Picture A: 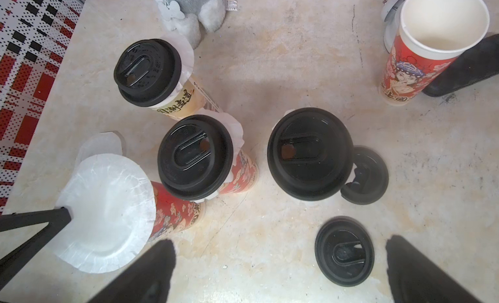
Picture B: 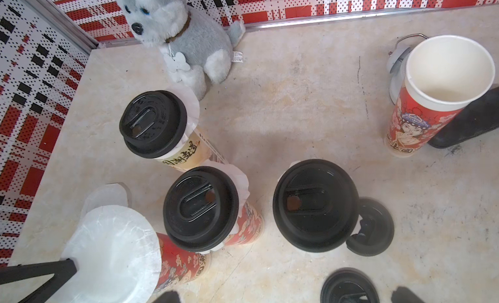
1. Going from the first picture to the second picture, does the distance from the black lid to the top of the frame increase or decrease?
Increase
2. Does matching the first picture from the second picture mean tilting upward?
No
